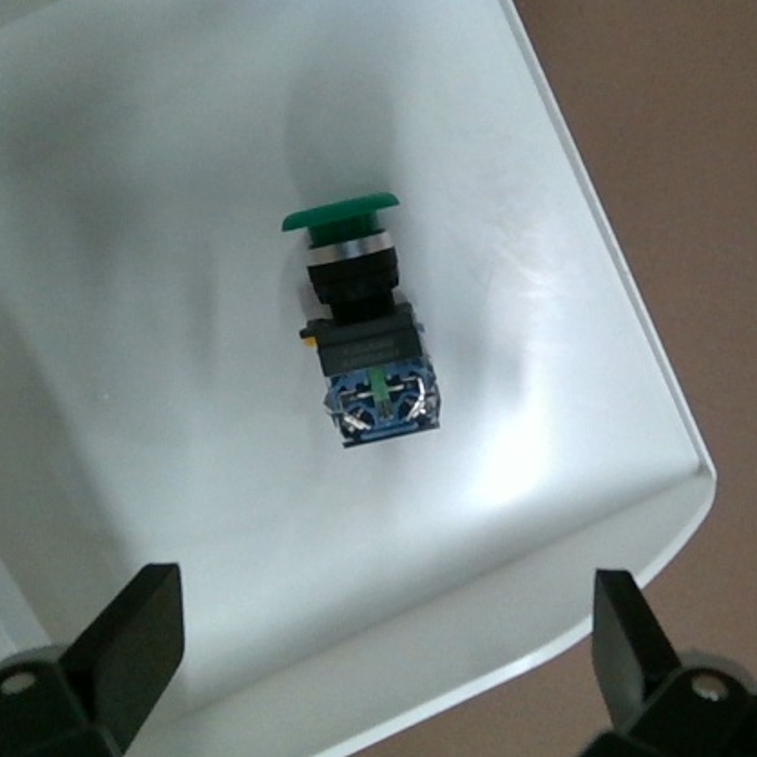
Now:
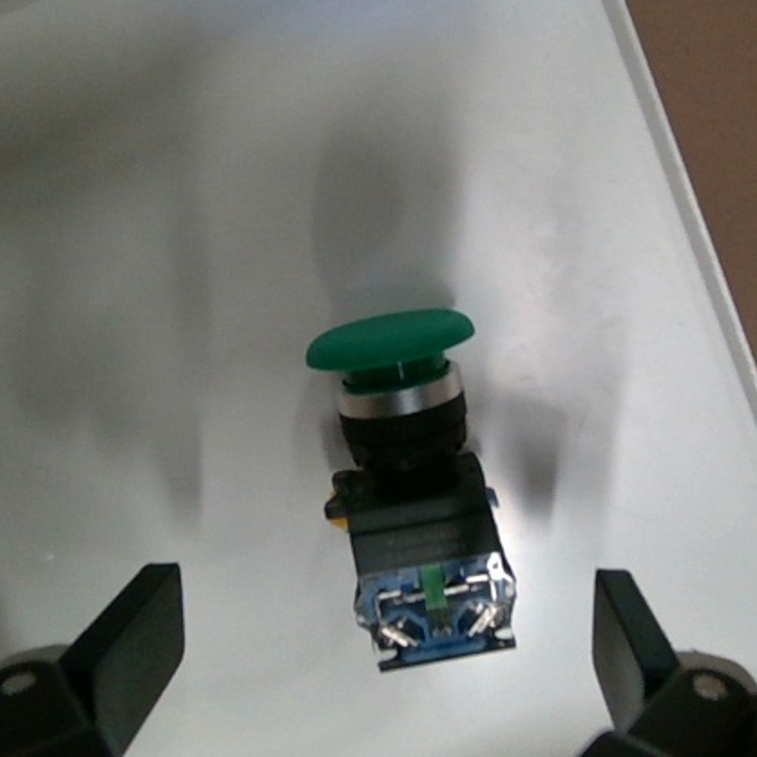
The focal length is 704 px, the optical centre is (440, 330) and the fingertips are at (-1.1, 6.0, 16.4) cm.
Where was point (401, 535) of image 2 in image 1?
[352, 346]
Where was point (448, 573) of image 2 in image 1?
[388, 373]
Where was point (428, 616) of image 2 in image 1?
[376, 407]
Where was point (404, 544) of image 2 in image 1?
[355, 352]
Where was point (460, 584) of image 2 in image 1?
[398, 383]
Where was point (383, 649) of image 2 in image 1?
[346, 433]
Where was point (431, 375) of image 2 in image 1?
[370, 232]
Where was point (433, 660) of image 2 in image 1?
[381, 438]
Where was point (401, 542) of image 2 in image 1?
[353, 351]
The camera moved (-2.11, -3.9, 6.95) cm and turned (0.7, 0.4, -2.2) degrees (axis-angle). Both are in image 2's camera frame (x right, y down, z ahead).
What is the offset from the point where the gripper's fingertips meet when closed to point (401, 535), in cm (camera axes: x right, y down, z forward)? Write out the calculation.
Match in image 1: (352, 346)
Lens distortion: small
With the camera's turn undone = (352, 346) rotated by (-0.7, -0.4, 2.2) degrees = (346, 351)
Disparity in y = 351 − 535 = -184 px
Pixels from centre = 351 − 330 = 21 px
Depth = (focal length × move down − pixels from centre × move ahead) ÷ disparity = (704 × (-3.9) − 21 × 6.95) ÷ (-184) = (-2745.6 − 145.95) ÷ (-184) = -2891.55 ÷ (-184) = 15.7 cm
Right of the camera = (x − centre x) × depth ÷ focal length = (401 − 440) × 15.7 ÷ 704 = -0.9 cm
Down from the camera = (y − centre y) × depth ÷ focal length = (535 − 330) × 15.7 ÷ 704 = 4.6 cm
From the fingertips = (right, down, depth) − fingertips = (-0.9, 4.6, 15.7) − (-1.1, 6.0, 16.4) = (0.2, -1.4, -0.7) cm
Would closing now pinch that exact spot? maybe
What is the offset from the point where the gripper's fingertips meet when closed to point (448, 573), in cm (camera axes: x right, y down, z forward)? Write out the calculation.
Match in image 1: (388, 373)
Lens distortion: small
With the camera's turn undone = (388, 373) rotated by (-0.7, -0.4, 2.2) degrees = (381, 380)
Disparity in y = 380 − 573 = -193 px
Pixels from centre = 380 − 330 = 50 px
Depth = (focal length × move down − pixels from centre × move ahead) ÷ disparity = (704 × (-3.9) − 50 × 6.95) ÷ (-193) = (-2745.6 − 347.5) ÷ (-193) = -3093.1 ÷ (-193) = 16.0 cm
Right of the camera = (x − centre x) × depth ÷ focal length = (448 − 440) × 16.0 ÷ 704 = 0.2 cm
Down from the camera = (y − centre y) × depth ÷ focal length = (573 − 330) × 16.0 ÷ 704 = 5.5 cm
From the fingertips = (right, down, depth) − fingertips = (0.2, 5.5, 16.0) − (-1.1, 6.0, 16.4) = (1.3, -0.5, -0.4) cm
Would closing now pinch that exact spot? yes
